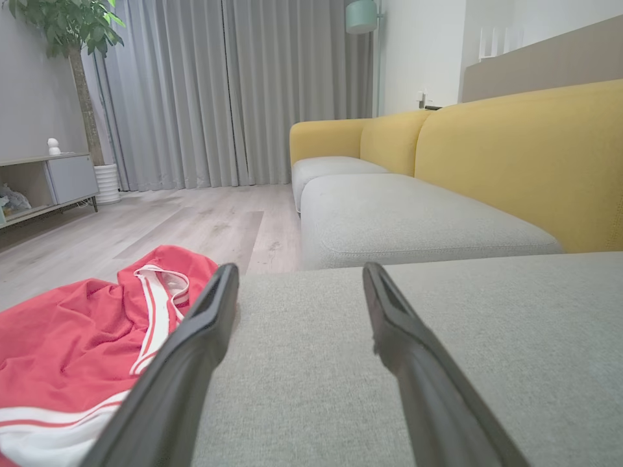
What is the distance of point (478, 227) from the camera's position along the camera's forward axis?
749 mm

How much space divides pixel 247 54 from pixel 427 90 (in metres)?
2.080

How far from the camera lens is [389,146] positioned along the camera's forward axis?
6.831 feet

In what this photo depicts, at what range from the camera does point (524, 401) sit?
23.3cm

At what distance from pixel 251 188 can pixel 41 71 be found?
204.4cm

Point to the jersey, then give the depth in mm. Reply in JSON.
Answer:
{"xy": [58, 350], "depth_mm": 260}

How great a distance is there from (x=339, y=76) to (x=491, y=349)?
3.720 metres

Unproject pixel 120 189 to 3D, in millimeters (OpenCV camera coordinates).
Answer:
(-2214, -509, 3590)

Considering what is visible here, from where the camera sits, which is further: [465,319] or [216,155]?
[216,155]

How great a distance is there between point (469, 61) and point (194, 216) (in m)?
2.020

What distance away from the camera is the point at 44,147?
246.8 cm

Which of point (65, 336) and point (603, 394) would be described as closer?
point (603, 394)

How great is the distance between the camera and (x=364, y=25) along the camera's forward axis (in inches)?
115.02

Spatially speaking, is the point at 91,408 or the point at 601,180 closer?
the point at 91,408

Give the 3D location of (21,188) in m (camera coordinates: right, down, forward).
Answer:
(-2.038, -0.322, 2.106)

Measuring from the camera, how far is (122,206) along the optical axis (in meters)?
2.823

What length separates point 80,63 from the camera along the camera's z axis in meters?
2.660

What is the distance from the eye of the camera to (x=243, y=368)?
0.273 meters
